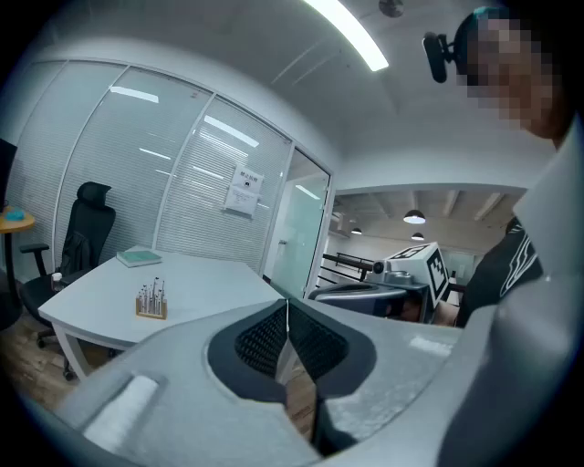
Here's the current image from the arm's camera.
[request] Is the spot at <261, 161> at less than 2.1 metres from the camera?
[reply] Yes.
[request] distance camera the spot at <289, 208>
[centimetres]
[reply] Approx. 179.8 centimetres.
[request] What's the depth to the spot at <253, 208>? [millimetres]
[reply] Approx. 1435 millimetres.
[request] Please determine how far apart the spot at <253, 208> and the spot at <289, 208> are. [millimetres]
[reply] Approx. 534 millimetres.
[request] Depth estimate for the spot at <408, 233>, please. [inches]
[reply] Approx. 162.2 inches.
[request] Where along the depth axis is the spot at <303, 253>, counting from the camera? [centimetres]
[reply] Approx. 203.8 centimetres.
